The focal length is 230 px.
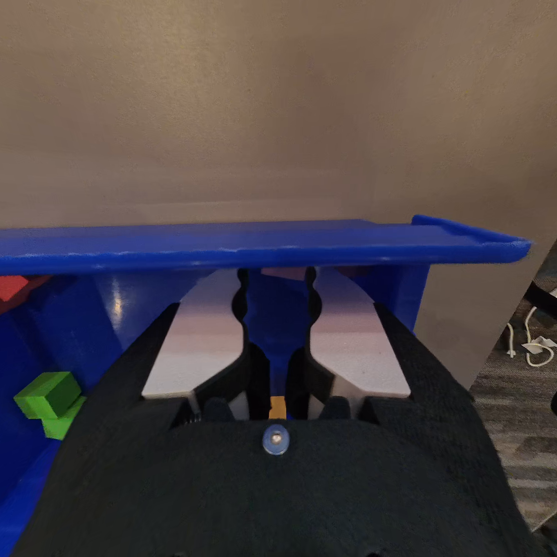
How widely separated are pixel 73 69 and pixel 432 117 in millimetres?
190

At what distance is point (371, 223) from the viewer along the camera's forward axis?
14.2 centimetres

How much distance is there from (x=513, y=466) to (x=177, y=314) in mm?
2424

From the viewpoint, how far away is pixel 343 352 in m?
0.073

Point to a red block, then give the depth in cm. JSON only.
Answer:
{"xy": [12, 287], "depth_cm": 14.1}

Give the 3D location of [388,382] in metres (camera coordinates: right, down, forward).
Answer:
(0.030, 0.029, 0.064)

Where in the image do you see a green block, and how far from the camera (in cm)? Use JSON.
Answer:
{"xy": [48, 394], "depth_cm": 18.2}

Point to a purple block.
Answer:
(281,272)

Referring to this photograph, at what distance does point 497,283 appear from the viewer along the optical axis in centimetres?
16.8

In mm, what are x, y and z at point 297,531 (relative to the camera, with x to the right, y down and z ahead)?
(3, 41, 38)

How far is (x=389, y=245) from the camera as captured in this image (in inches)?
2.16

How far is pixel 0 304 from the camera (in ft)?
0.496

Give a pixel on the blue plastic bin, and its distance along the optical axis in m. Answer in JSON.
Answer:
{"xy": [241, 241], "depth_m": 0.060}

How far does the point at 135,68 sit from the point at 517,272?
26.6cm

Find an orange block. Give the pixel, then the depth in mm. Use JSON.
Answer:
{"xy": [277, 407], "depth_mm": 202}

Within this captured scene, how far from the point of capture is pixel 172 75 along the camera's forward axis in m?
0.121

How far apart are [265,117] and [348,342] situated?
124 mm

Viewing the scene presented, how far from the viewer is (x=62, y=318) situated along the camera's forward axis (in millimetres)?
181

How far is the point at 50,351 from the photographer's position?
0.637 ft

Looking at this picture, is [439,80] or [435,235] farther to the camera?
[439,80]

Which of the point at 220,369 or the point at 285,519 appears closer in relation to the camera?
the point at 285,519

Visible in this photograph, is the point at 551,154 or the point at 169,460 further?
the point at 551,154
